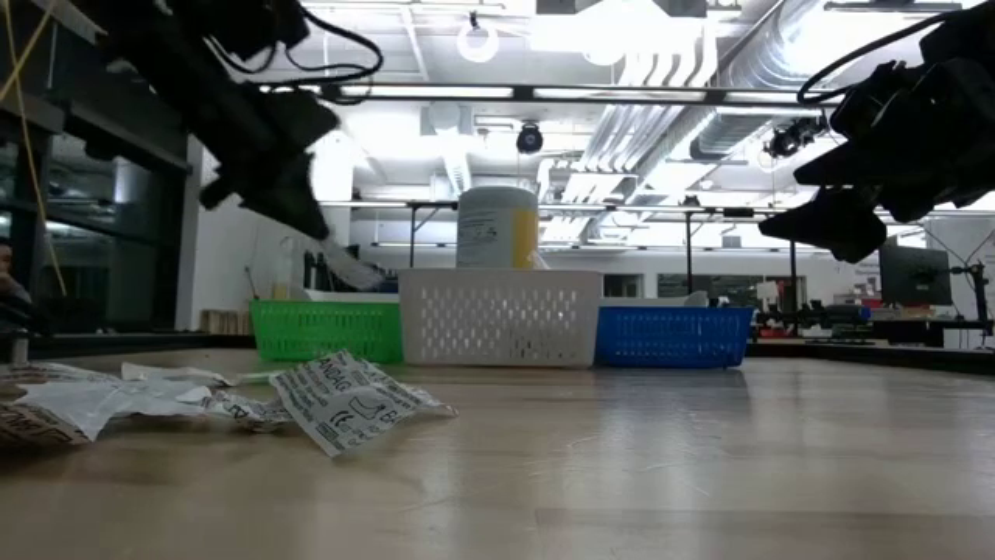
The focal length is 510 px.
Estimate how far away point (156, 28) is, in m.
0.385
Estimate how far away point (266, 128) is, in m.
0.437
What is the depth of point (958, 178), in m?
0.357
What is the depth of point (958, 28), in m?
0.377
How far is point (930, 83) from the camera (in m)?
0.331
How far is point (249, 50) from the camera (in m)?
0.422
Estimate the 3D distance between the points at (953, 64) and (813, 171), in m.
0.091
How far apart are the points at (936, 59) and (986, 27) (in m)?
0.112
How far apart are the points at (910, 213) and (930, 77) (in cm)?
11.4
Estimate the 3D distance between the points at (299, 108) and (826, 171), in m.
0.433
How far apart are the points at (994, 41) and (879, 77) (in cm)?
7.5
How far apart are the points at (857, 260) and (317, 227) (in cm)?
48.7
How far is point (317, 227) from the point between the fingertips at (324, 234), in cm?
1.3
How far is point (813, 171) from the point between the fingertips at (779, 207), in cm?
4.2
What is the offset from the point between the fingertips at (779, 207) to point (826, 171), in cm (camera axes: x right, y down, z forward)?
0.9, -1.8, -4.1
